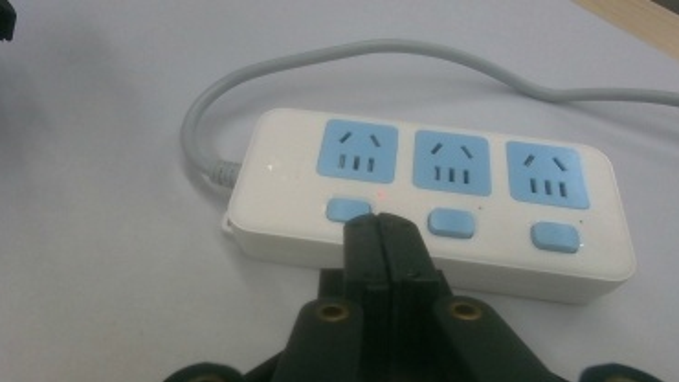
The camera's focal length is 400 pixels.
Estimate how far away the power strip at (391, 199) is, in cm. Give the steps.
Physical span ≈ 16.5 cm
Edge pixels: (238, 180), (625, 229)
Span in pixels = √((625 - 238)² + (229 - 180)²) = 390 px
Distance from the camera = focal length × physical span / span in pixels = 400 × 16.5 / 390 = 16.9 cm
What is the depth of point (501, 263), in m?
0.16
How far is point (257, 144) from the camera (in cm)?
18.5
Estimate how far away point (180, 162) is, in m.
0.21
